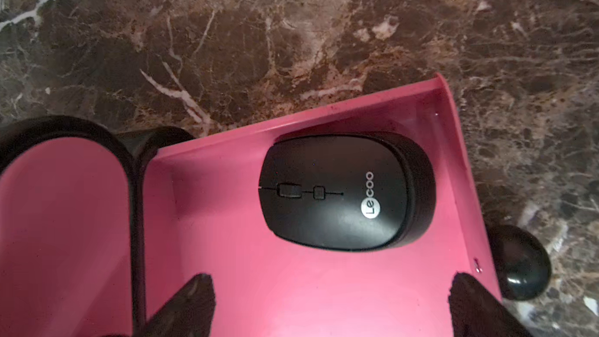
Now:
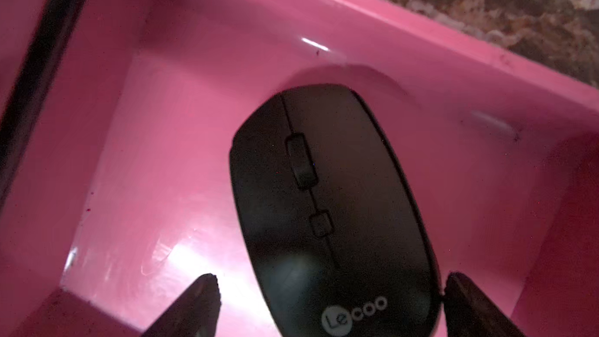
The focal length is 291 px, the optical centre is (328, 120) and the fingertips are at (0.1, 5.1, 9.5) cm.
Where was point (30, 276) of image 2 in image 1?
out of view
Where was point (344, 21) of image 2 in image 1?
[268, 134]
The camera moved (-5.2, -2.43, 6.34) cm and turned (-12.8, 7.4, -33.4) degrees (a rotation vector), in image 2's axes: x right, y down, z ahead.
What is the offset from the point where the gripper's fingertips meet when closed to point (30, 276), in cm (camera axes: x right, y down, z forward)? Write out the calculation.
In image 1: out of view, so can't triangulate
Depth by eye ≈ 11.0 cm
Right of the camera ≈ -11.3 cm
Down from the camera ≈ 5.5 cm
Offset = (right, down, depth) - fingertips = (-11.3, 5.5, 11.0) - (0.1, 5.1, 9.5) = (-11.4, 0.4, 1.5) cm
Is that point where the fingertips would close? no
